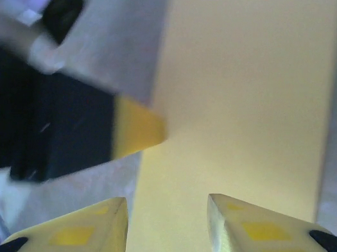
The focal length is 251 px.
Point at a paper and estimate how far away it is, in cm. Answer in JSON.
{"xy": [250, 83], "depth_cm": 15.6}
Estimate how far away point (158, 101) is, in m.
0.21
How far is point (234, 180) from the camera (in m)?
0.16
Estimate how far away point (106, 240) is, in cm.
6.5
